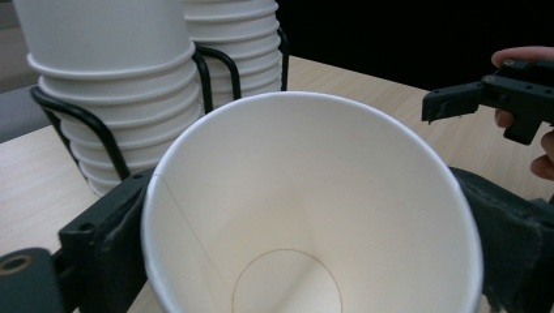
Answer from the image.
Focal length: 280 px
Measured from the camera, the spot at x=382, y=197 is 9.6 centimetres away.
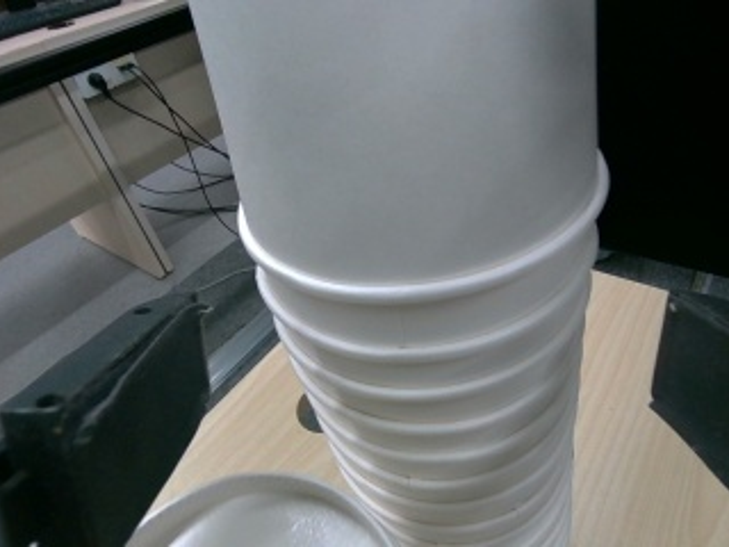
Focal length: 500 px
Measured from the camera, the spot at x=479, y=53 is 7.5 centimetres away.
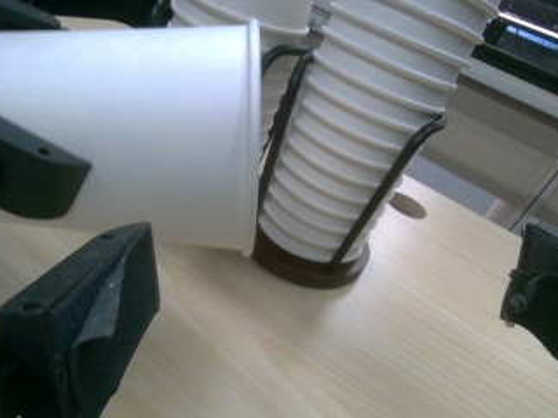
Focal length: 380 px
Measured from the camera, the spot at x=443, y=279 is 31.9 centimetres away.
